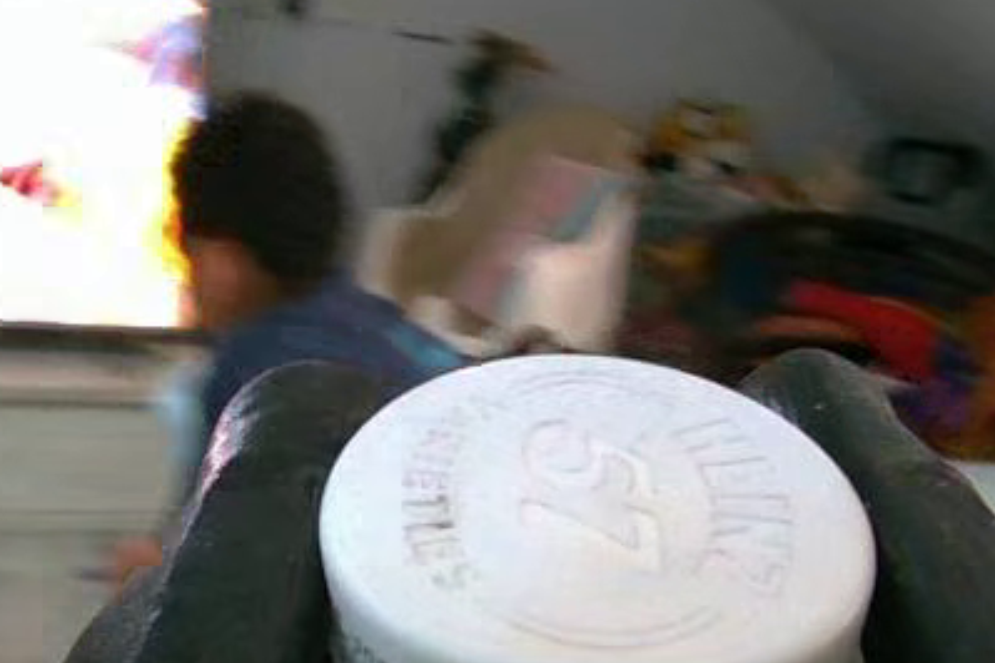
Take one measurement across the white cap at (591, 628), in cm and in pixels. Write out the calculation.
True size ≈ 3.1 cm
Edges: (337, 628), (859, 628)
Size in pixels = 859 − 337 = 522 px
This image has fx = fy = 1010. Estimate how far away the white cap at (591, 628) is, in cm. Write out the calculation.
Depth = focal length × true size / size in pixels = 1010 × 3.1 / 522 = 6.0 cm
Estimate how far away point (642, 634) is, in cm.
5.7
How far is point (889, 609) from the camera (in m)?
0.065
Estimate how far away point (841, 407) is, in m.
0.079
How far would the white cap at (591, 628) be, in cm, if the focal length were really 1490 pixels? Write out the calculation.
Depth = focal length × true size / size in pixels = 1490 × 3.1 / 522 = 8.8 cm
